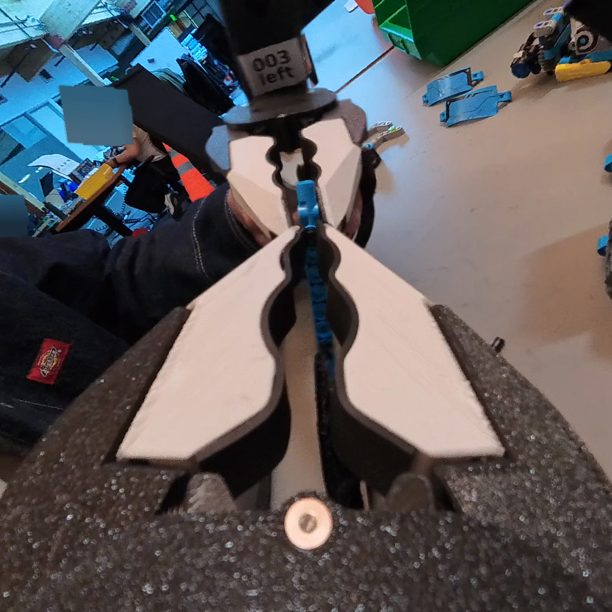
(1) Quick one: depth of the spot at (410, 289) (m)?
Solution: 0.100 m or so.
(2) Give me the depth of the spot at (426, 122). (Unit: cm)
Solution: The depth is 42.0 cm.
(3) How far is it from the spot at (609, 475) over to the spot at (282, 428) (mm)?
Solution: It's about 151 mm.
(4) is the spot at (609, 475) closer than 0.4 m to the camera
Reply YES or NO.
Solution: YES.
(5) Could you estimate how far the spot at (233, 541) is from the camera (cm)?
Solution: 5.3 cm or so.
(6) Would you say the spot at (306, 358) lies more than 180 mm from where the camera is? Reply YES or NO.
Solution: YES.
